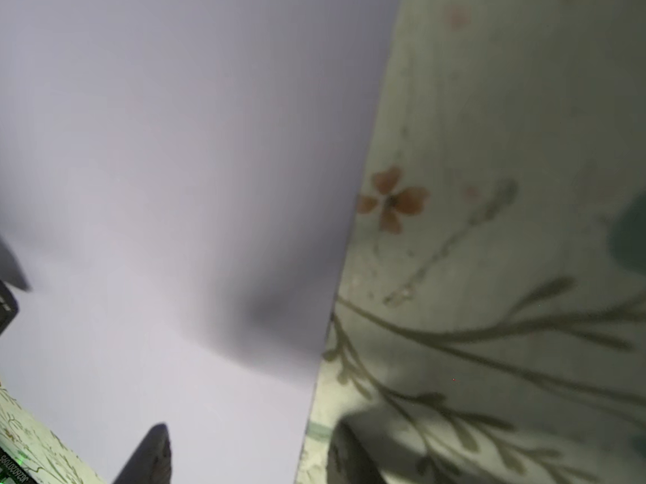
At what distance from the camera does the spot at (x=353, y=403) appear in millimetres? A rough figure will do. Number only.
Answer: 90
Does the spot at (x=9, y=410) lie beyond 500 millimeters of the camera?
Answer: No
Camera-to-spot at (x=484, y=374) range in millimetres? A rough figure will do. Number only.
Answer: 73
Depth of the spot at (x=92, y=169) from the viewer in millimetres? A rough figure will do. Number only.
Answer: 86
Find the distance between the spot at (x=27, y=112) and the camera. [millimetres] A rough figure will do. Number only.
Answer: 85
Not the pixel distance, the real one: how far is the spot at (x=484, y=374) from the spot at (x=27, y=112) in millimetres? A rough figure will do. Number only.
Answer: 116
